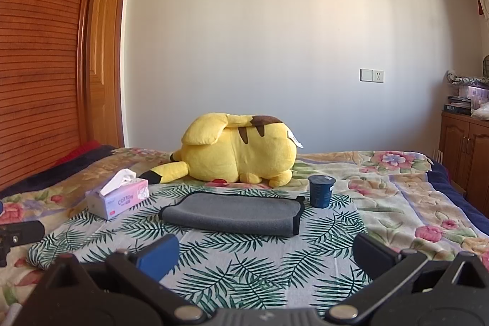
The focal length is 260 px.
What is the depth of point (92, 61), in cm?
143.3
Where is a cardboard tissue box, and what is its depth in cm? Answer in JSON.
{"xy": [118, 199], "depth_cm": 54.1}
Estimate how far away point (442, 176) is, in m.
0.877
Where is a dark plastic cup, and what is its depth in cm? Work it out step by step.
Location: (321, 191)
Edge pixels: (321, 175), (321, 208)
Size in the image = 208 − 175 = 33 px
Real size ≈ 8.1 cm
Distance = focal length × real size ÷ size in the image = 260 × 8.1 ÷ 33 = 63.8 cm
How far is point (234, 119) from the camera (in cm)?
83.5
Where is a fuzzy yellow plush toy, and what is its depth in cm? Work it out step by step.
Location: (239, 150)
Edge pixels: (221, 181), (223, 113)
Size in the image = √((223 − 221)² + (181 − 113)²) = 68 px
Real size ≈ 22.2 cm
Distance = focal length × real size ÷ size in the image = 260 × 22.2 ÷ 68 = 84.9 cm
